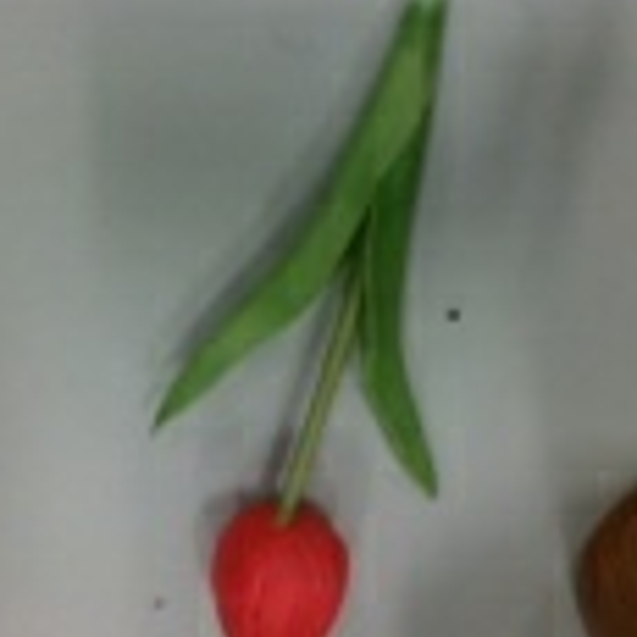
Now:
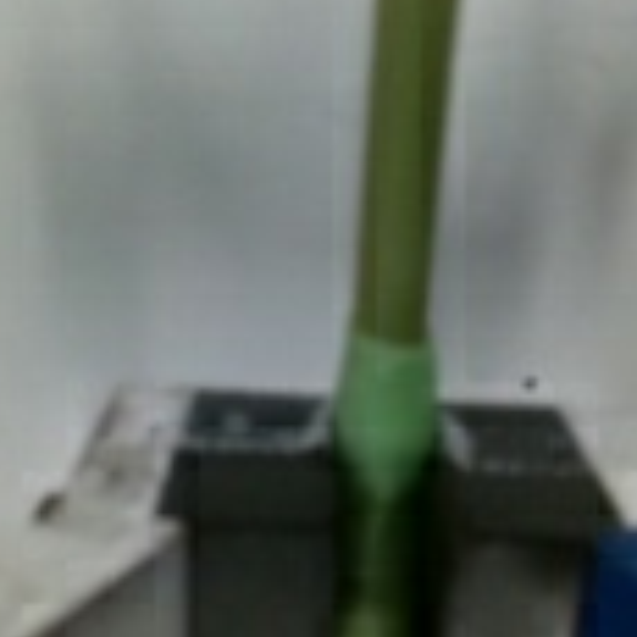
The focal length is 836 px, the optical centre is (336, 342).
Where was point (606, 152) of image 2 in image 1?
[531, 93]
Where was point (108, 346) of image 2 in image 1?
[53, 256]
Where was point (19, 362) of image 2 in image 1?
out of view
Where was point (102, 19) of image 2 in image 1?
out of view
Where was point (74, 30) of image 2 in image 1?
out of view
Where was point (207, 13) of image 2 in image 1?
out of view
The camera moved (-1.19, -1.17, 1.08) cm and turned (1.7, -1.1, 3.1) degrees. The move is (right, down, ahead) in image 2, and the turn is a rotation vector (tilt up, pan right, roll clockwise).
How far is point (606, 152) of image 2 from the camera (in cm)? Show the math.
In image 1: (531, 93)
Lens distortion: small
Without the rotation = (531, 93) rotated by (-1.7, 1.1, -3.1) degrees = (533, 108)
Parallax in x = 533 - 606 = -73 px
Pixels from centre = 533 - 336 = 197 px
Depth = (focal length * move right - pixels from centre * move ahead) / parallax = (836 * (-1.19) - 197 * 1.08) / (-73) = (-994.84 - 212.76) / (-73) = -1207.6 / (-73) = 16.5 cm
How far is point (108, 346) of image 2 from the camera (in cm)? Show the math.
In image 1: (53, 256)
Lens distortion: small
Without the rotation = (53, 256) rotated by (-1.7, 1.1, -3.1) degrees = (68, 296)
Parallax in y = 296 - 346 = -50 px
Pixels from centre = 296 - 342 = -46 px
Depth = (focal length * move down - pixels from centre * move ahead) / parallax = (836 * (-1.17) - (-46) * 1.08) / (-50) = (-978.12 - (-49.68)) / (-50) = -928.44 / (-50) = 18.6 cm
